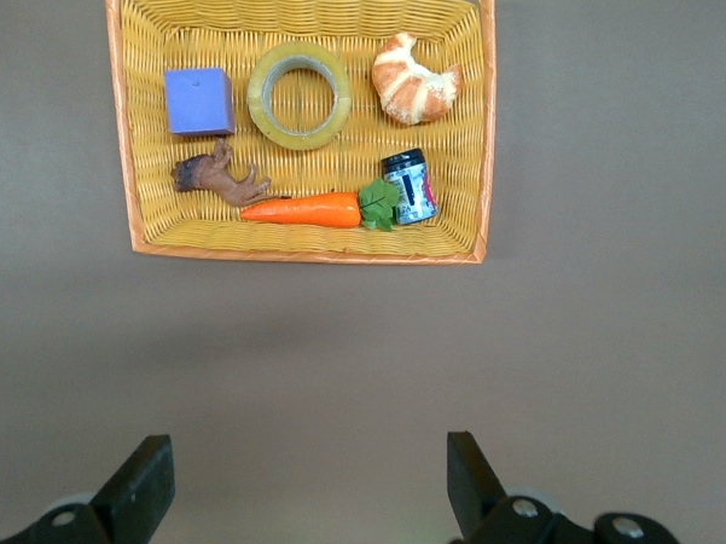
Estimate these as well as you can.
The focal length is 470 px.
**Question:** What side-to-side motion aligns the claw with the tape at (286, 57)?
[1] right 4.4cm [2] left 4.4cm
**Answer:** [2] left 4.4cm

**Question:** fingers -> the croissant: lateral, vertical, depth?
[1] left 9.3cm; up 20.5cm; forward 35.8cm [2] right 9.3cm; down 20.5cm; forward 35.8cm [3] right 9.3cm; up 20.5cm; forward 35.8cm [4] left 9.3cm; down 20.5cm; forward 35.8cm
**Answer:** [3] right 9.3cm; up 20.5cm; forward 35.8cm

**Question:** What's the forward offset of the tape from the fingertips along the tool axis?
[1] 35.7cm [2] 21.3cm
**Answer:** [1] 35.7cm

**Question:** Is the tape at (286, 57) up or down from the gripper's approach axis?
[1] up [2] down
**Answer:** [1] up

